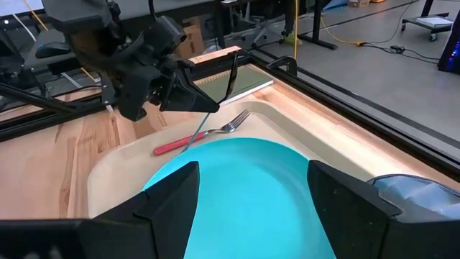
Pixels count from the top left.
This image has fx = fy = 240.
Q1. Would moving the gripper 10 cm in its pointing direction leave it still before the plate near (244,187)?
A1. yes

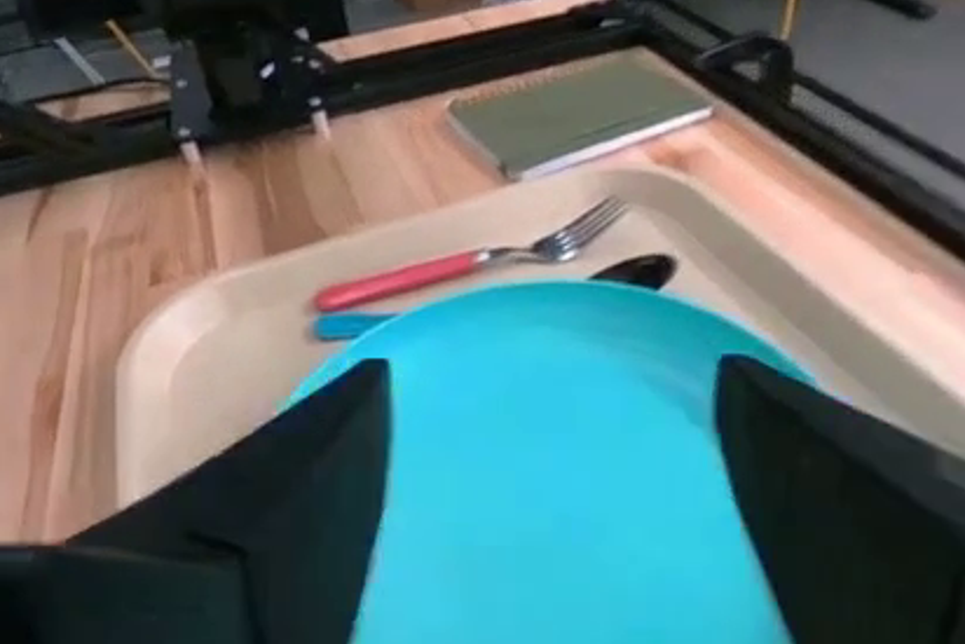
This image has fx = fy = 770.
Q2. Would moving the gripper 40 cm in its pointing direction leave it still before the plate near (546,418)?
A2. no

